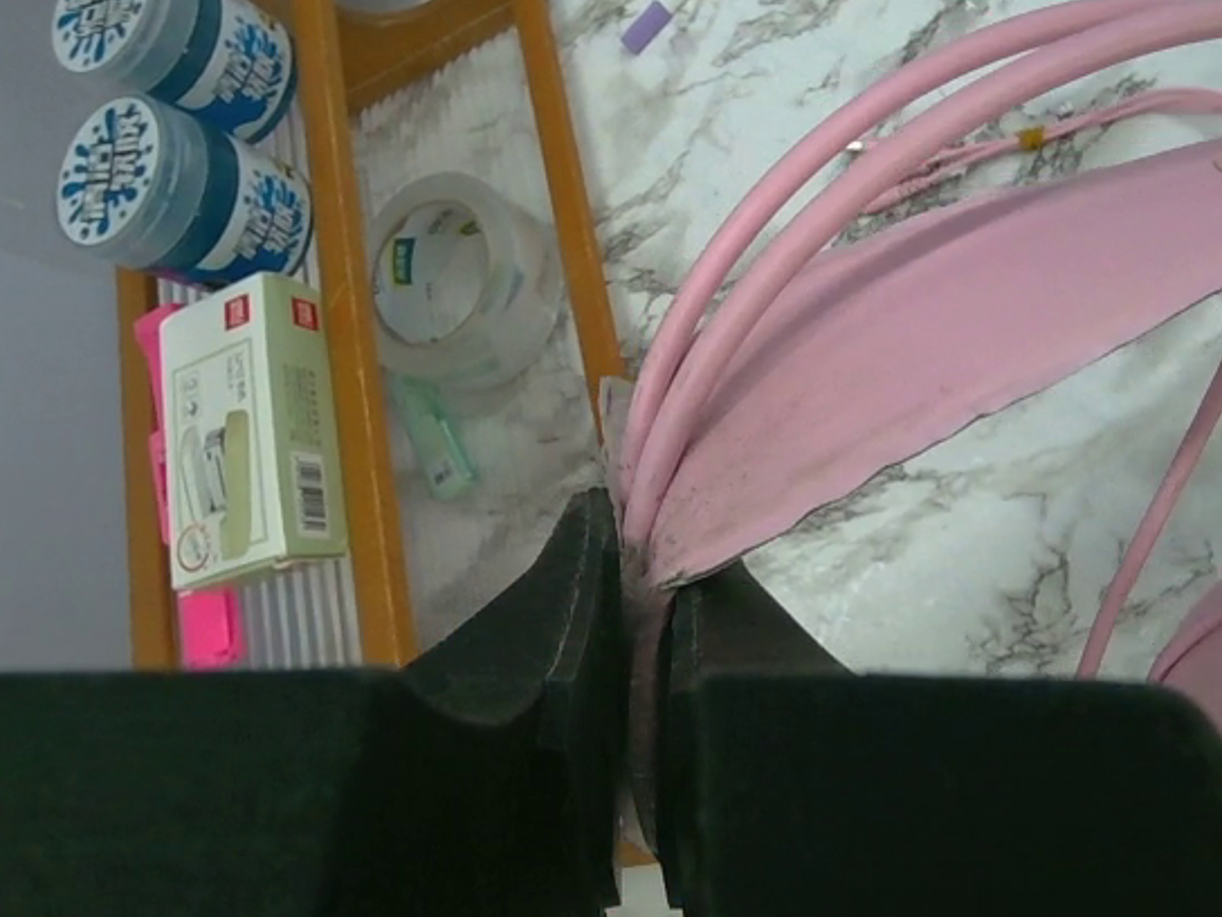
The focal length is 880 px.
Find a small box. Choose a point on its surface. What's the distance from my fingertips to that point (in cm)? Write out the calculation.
Where the fingertips would meet: pixel (654, 516), depth ≈ 14.9 cm
Small box: pixel (254, 482), depth ≈ 31.5 cm
Forward = object depth - fingertip depth = 31.5 - 14.9 = 16.6 cm
Right of the fingertips ≈ -15.2 cm
Down from the fingertips ≈ 0.9 cm
Distance = √(forward² + right² + down²) = √(16.6² + (-15.2)² + 0.9²) = 22.5 cm
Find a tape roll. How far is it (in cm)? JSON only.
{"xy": [466, 264], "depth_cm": 52.4}
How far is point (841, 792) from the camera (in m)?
0.031
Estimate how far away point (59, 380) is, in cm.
56.5
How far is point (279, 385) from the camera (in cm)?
32.7
